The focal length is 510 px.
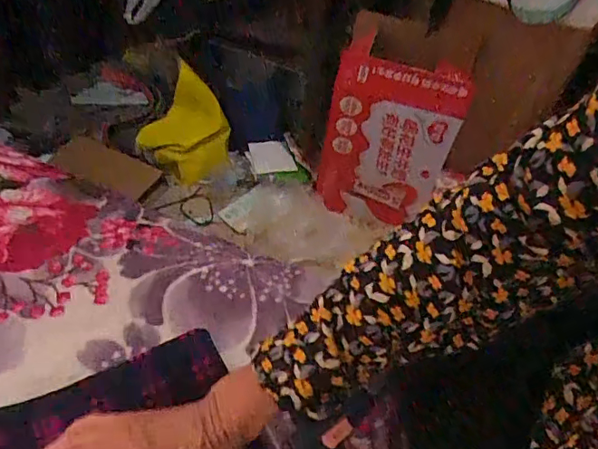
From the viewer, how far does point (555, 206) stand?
279 mm

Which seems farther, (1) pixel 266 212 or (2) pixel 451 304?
(1) pixel 266 212

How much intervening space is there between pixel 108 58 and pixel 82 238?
2.041 ft

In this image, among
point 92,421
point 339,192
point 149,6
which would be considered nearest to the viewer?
point 92,421

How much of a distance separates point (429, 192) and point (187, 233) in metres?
0.600

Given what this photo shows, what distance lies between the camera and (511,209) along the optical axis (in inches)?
11.58

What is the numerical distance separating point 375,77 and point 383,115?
0.080 meters

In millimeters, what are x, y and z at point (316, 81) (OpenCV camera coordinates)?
(39, -319, 1125)

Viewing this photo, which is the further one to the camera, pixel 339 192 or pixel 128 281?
pixel 339 192

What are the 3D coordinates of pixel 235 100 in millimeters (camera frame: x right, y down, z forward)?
(-136, -263, 1075)

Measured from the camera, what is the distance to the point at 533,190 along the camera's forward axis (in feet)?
0.934

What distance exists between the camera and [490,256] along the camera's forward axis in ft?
1.030

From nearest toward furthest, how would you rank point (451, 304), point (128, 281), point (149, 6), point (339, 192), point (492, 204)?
1. point (492, 204)
2. point (451, 304)
3. point (128, 281)
4. point (149, 6)
5. point (339, 192)

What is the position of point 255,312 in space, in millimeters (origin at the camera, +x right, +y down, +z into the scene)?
(-44, 89, 510)

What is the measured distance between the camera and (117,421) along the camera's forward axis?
37.6 centimetres

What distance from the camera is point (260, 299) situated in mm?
522

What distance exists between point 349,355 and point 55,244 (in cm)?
34.3

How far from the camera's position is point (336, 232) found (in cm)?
113.8

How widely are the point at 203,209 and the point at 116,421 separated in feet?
2.356

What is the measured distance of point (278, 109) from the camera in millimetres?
1167

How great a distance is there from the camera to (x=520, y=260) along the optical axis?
312 mm

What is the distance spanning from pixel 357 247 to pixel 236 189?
0.982 ft
